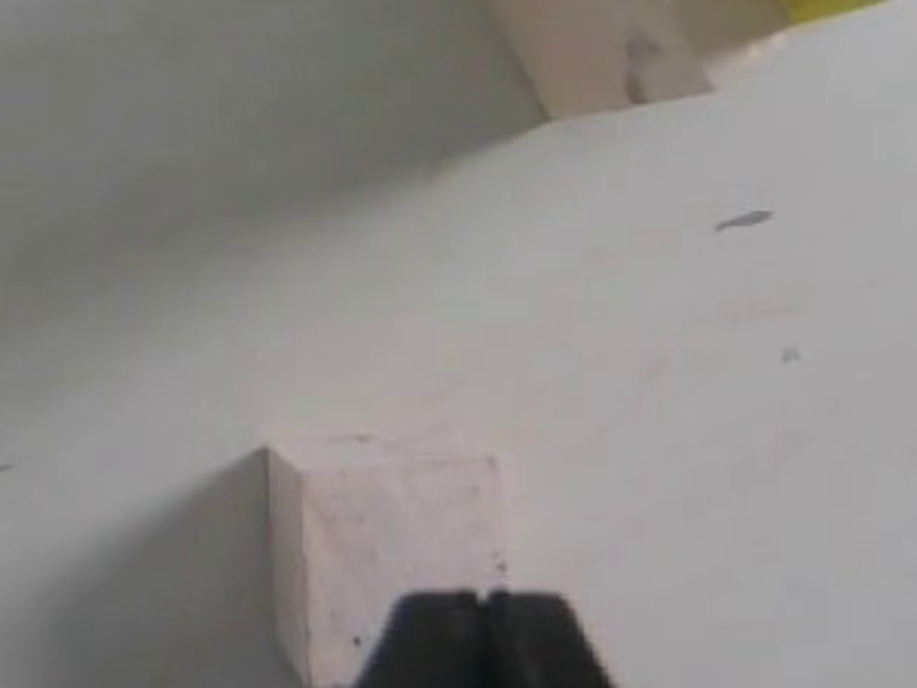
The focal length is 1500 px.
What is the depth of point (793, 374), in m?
0.338
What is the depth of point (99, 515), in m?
0.296
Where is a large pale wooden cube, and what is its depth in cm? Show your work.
Position in the image: (374, 524)
Edge pixels: (273, 566), (505, 553)
Size in pixels = sqrt((505 - 273)^2 + (566 - 553)^2) = 232 px
Physical size: about 4.6 cm
Distance from the camera = focal length * physical size / size in pixels = 1500 * 4.6 / 232 = 29.7 cm
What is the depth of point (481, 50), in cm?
31.4
